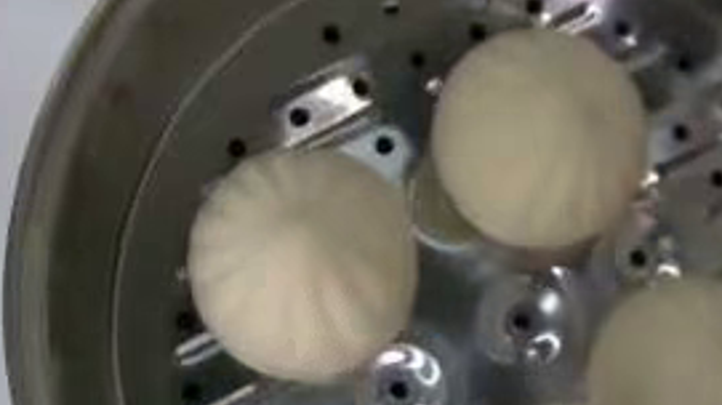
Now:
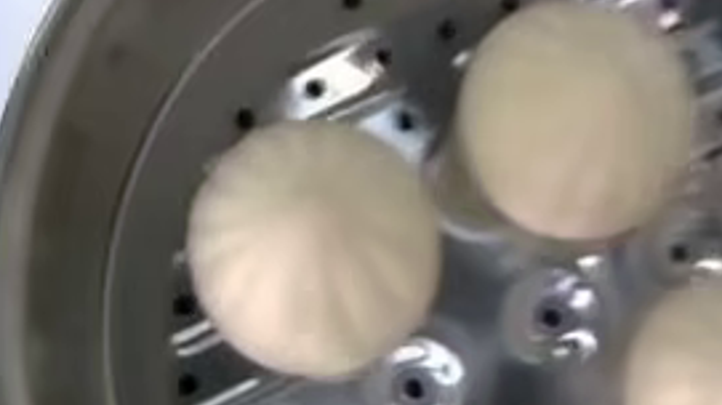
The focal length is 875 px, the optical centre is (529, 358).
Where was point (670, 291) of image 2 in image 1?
[630, 294]
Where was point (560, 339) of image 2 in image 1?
[531, 341]
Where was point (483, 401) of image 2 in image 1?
[462, 399]
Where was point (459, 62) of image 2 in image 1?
[431, 88]
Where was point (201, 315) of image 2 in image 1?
[202, 328]
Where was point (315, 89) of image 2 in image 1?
[299, 117]
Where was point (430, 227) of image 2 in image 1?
[409, 241]
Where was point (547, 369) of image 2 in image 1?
[520, 368]
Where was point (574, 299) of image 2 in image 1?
[542, 304]
